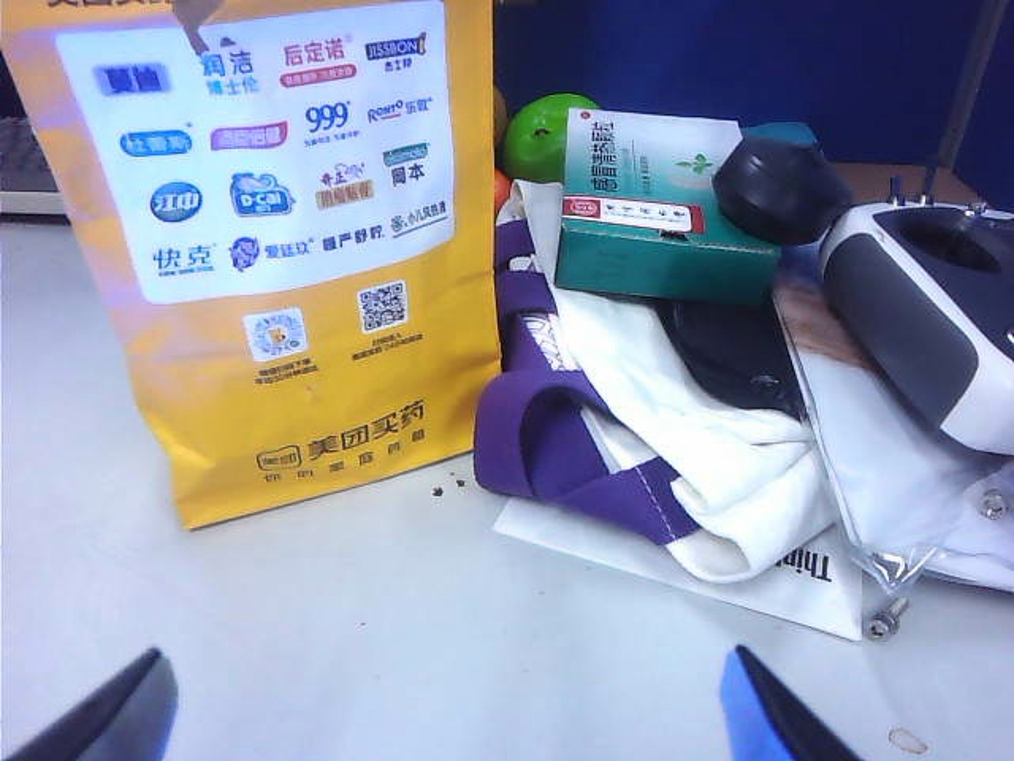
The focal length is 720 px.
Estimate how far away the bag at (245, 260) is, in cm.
26.2
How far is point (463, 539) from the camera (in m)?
0.31
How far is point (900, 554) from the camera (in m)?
0.27
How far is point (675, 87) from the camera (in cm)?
65.4
